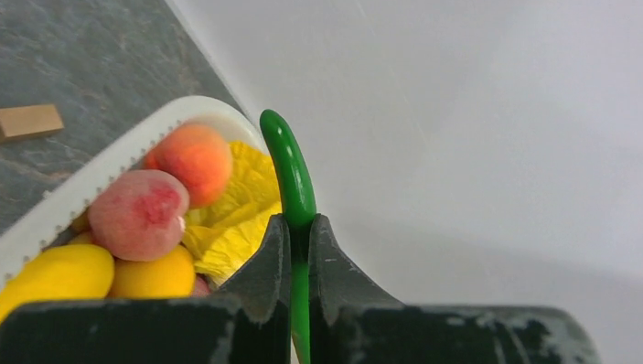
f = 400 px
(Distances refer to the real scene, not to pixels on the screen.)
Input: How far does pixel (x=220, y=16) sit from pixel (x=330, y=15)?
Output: Around 16.8 cm
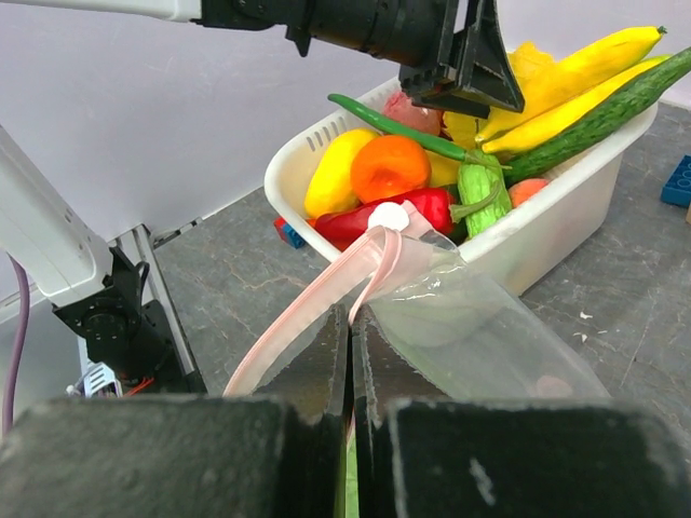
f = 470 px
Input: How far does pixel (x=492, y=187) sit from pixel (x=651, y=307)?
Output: Around 18.7 cm
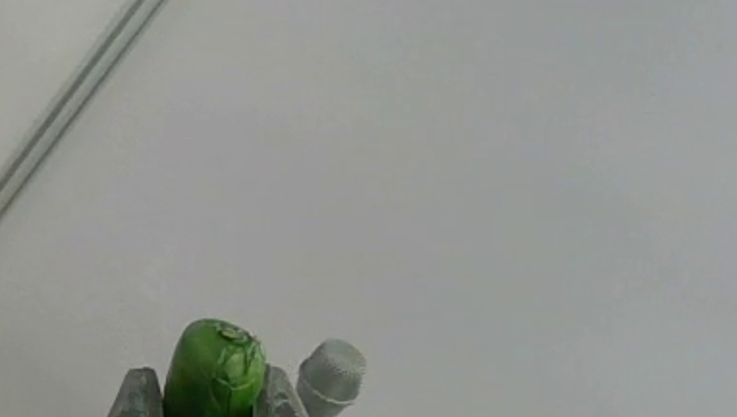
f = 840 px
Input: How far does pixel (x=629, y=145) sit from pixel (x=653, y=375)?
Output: Around 22.3 cm
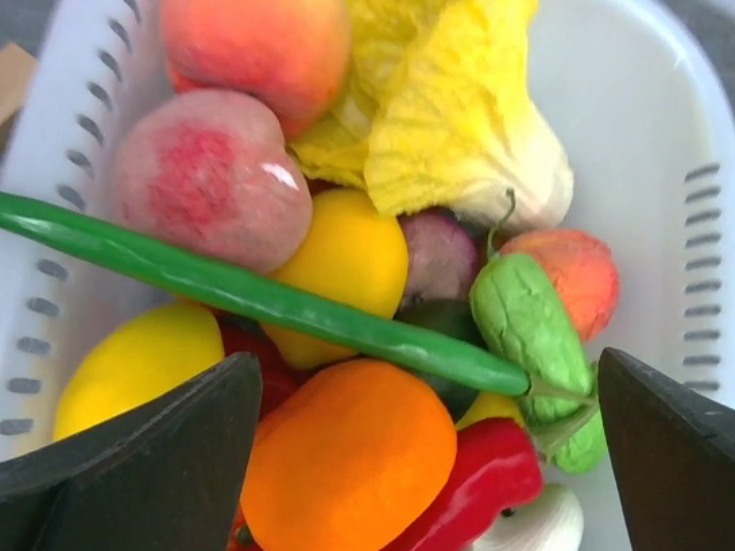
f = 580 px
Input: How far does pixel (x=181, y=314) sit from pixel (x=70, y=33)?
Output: Around 9.6 cm
